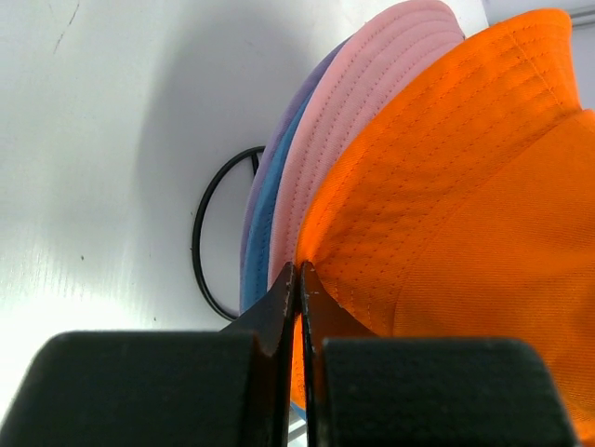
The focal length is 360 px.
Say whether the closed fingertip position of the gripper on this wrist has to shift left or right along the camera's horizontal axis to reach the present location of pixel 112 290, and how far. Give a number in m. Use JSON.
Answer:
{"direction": "left", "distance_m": 0.103}

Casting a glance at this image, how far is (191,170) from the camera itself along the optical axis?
233mm

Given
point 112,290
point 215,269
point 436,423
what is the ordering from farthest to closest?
point 215,269
point 112,290
point 436,423

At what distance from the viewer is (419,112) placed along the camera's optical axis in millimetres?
152

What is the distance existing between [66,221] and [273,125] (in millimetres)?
164

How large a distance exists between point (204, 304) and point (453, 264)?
0.172 metres

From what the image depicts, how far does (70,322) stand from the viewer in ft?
0.611

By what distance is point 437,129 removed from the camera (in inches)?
6.09

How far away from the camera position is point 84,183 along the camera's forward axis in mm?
183

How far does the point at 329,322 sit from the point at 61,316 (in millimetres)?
162

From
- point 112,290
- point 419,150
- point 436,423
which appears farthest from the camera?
point 112,290

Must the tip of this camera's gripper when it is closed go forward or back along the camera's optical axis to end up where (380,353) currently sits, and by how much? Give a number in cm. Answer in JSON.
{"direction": "back", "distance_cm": 11.6}

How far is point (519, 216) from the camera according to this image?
15.6cm

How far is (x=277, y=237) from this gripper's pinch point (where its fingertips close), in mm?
15

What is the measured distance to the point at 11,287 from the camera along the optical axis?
0.539 ft

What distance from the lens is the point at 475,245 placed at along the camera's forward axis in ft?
0.507

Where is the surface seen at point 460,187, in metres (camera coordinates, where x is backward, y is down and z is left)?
(-0.160, -0.017, -0.071)

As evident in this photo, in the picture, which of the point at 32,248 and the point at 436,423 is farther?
the point at 32,248

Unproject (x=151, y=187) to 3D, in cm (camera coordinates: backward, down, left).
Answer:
(-21.2, -2.3, 8.8)

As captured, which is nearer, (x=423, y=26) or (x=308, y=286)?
(x=308, y=286)

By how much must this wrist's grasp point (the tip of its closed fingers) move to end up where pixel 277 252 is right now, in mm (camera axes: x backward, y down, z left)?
(-1, -7, 8)

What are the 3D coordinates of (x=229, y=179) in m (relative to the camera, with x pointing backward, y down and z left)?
(-0.259, -0.034, 0.051)

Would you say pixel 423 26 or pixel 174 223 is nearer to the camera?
pixel 423 26

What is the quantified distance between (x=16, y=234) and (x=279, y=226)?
0.397ft

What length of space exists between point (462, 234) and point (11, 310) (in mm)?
206

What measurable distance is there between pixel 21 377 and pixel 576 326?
248 mm

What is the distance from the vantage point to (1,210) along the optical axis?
158 mm
